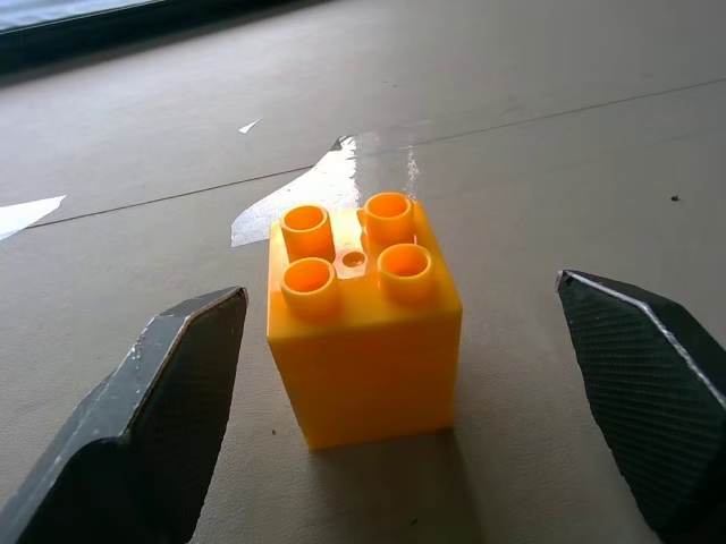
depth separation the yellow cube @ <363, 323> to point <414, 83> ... 178 millimetres.
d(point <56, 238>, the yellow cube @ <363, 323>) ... 152 millimetres.
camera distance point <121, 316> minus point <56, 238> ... -37 millimetres.
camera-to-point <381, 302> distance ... 78 millimetres.
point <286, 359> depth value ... 77 millimetres.
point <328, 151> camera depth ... 199 millimetres.
